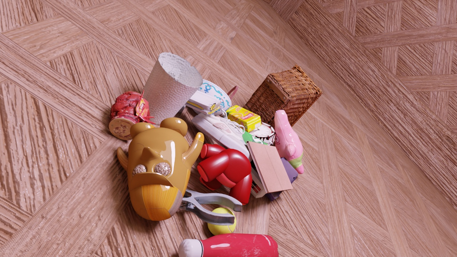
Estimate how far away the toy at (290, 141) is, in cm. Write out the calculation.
Edges: (275, 112), (303, 172)
Physical span ≈ 23.5 cm
Span in the image = √((303 − 275)² + (172 − 112)²) = 66 px
Focal length ≈ 330 px
Distance from the camera = focal length × physical span / span in the image = 330 × 23.5 / 66 = 117.5 cm
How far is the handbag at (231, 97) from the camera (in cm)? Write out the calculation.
Edges: (235, 86), (224, 110)
Physical span ≈ 9.2 cm
Span in the image = √((235 − 224)² + (110 − 86)²) = 26 px
Distance from the camera = focal length × physical span / span in the image = 330 × 9.2 / 26 = 116.8 cm
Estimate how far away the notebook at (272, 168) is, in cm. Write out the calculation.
Edges: (255, 142), (264, 194)
Physical span ≈ 14.7 cm
Span in the image = √((264 − 255)² + (194 − 142)²) = 53 px
Distance from the camera = focal length × physical span / span in the image = 330 × 14.7 / 53 = 91.5 cm
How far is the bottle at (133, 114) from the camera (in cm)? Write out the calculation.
Edges: (129, 91), (129, 140)
Physical span ≈ 11.9 cm
Span in the image = 140 − 91 = 49 px
Distance from the camera = focal length × physical span / span in the image = 330 × 11.9 / 49 = 80.1 cm
